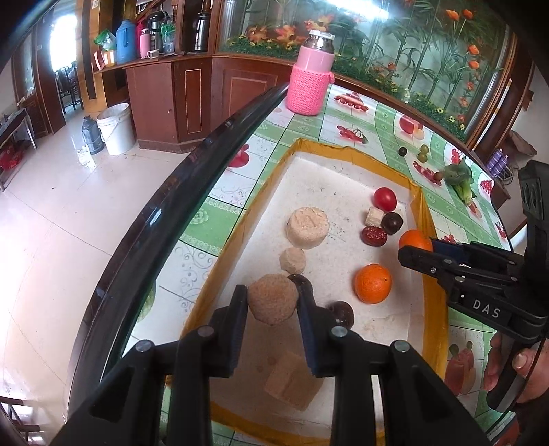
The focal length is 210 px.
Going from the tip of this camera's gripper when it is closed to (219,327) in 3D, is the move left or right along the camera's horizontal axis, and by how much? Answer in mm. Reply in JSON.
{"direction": "left", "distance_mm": 22}

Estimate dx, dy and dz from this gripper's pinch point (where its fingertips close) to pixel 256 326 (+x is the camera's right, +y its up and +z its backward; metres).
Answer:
(-0.011, -0.033, -0.018)

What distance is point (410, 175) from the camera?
328 millimetres

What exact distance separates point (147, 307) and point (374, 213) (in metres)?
0.24

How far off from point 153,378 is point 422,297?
22.4 centimetres

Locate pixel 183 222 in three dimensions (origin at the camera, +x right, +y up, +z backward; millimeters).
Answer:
(-83, 13, -185)

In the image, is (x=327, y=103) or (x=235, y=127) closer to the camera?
(x=235, y=127)

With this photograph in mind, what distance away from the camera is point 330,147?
0.810 ft

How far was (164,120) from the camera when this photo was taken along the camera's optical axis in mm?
1142

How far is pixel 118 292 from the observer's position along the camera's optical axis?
13.6 centimetres

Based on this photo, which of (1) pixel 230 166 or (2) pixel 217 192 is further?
(1) pixel 230 166

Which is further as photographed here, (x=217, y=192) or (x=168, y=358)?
(x=217, y=192)

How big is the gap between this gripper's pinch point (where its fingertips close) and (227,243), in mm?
43

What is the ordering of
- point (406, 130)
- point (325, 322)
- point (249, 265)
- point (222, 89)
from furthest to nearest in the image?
1. point (222, 89)
2. point (406, 130)
3. point (249, 265)
4. point (325, 322)

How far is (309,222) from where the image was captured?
0.18 metres

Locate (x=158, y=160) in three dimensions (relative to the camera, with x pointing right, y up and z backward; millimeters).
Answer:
(-823, 555, -1303)

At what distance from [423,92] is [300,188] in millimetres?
1371

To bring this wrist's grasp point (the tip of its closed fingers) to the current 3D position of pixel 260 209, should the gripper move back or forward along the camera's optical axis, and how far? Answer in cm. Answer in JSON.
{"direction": "forward", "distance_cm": 6.2}

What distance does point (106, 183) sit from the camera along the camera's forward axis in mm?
1131

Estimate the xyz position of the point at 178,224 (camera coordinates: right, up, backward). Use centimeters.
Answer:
(-8.5, 1.1, -18.1)

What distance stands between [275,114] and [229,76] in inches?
39.88

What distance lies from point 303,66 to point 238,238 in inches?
13.83

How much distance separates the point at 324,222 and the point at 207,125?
1448 millimetres

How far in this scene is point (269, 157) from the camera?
0.27m

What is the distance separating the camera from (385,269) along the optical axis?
16.4 cm

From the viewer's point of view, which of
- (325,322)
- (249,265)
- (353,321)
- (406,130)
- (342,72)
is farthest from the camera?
(342,72)

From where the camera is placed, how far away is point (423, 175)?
0.35 meters
